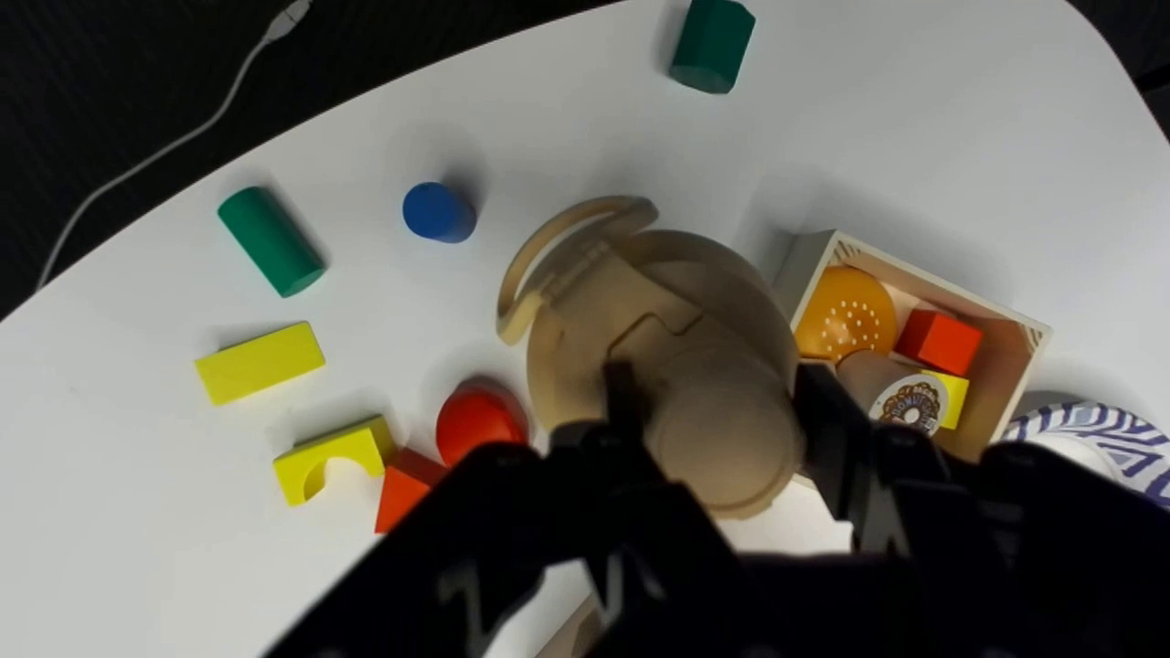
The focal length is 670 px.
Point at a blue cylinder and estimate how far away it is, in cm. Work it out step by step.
Position in the image: (439, 212)
Endpoints: (440, 182), (440, 241)
Size in the image = 241 - 182 = 59 px
Actual size: about 3.2 cm
Distance from the camera = focal length * actual size / size in the image = 670 * 3.2 / 59 = 36.3 cm
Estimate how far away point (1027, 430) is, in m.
0.40
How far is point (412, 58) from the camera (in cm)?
122.2
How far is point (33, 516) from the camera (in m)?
0.44
